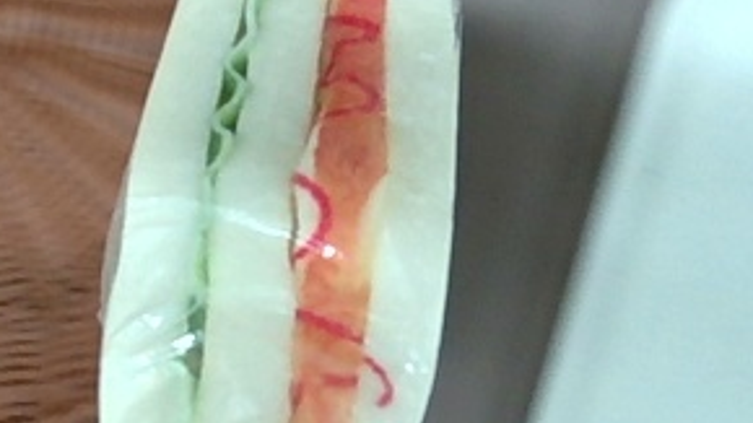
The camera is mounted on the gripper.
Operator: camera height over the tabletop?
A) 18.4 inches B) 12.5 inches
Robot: B
